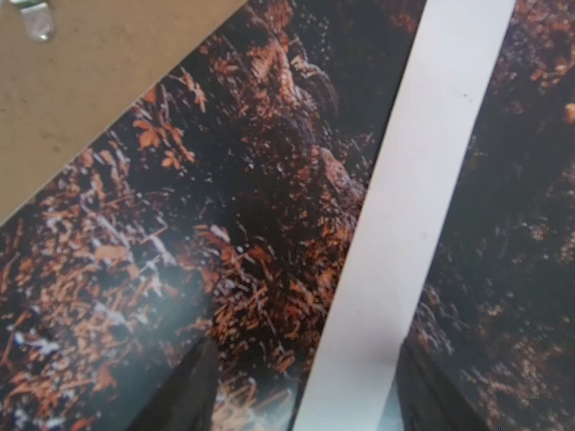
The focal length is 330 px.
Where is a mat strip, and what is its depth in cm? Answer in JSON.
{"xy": [419, 134], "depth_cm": 9.9}
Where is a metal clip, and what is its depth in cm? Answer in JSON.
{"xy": [29, 2], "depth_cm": 9.1}
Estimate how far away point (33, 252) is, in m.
0.10
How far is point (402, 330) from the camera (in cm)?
10.2
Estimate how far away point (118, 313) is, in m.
0.10
